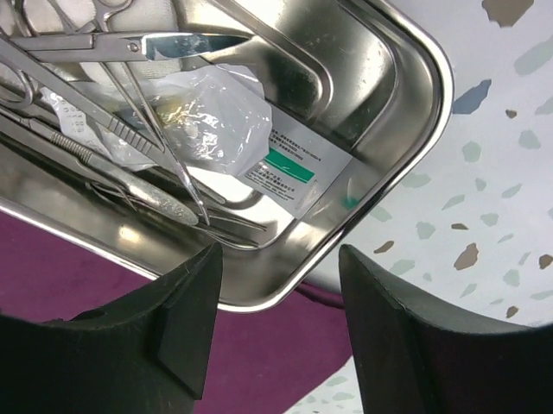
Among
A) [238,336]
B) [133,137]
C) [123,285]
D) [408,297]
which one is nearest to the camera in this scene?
[408,297]

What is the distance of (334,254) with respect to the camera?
0.220 meters

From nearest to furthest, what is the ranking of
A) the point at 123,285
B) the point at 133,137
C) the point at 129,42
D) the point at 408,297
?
the point at 408,297
the point at 129,42
the point at 133,137
the point at 123,285

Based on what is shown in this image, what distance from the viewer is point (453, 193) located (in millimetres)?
190

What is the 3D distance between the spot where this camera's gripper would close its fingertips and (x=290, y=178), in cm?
4.6

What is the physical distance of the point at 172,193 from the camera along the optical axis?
19.8 cm

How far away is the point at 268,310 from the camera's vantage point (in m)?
0.251

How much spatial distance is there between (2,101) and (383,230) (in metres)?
0.218

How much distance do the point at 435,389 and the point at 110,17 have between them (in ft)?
0.567

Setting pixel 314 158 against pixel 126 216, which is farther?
pixel 126 216

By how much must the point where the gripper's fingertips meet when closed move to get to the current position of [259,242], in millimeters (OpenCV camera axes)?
(-14, 1, 66)

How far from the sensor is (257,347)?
0.907ft

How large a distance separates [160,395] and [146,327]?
0.79 inches

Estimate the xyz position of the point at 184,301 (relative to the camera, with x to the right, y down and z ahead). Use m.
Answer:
(-0.027, 0.025, 0.093)

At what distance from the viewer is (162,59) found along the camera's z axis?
0.486 ft

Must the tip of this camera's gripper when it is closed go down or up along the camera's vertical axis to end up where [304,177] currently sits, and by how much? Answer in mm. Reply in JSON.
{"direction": "up", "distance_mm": 36}

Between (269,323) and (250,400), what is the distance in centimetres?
12.0

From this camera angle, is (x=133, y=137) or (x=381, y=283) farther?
(x=133, y=137)

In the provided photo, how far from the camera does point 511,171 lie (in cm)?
18.1

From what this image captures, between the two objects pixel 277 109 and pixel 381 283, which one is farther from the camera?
pixel 277 109

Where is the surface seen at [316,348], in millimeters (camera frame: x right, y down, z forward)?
(27, 110, 274)

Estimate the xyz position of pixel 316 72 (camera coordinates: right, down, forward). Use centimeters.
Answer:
(1.5, -6.6, 15.8)

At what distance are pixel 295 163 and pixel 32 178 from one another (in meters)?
0.138

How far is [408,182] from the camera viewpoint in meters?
0.188

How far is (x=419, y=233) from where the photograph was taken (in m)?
0.207

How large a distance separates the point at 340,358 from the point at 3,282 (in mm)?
265

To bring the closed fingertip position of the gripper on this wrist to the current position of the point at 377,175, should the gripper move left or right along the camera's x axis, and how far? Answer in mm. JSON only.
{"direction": "right", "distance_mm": 43}
